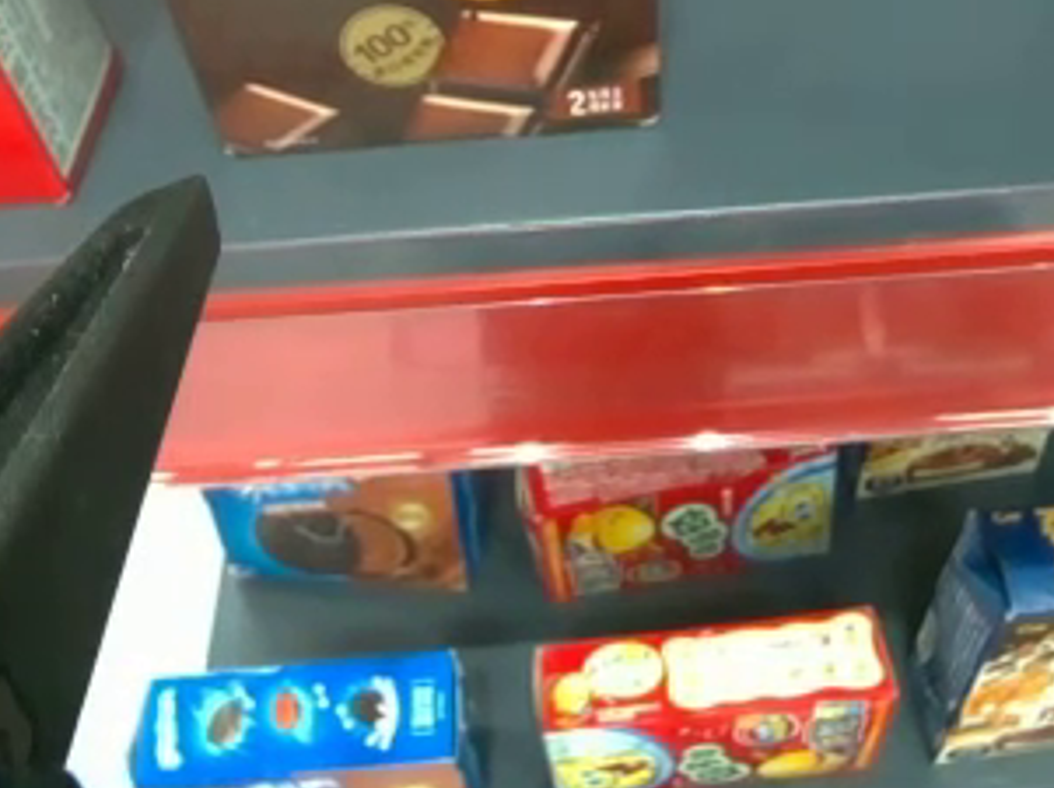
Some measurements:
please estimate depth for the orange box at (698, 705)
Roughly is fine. about 45cm
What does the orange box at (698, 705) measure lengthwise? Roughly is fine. about 14cm
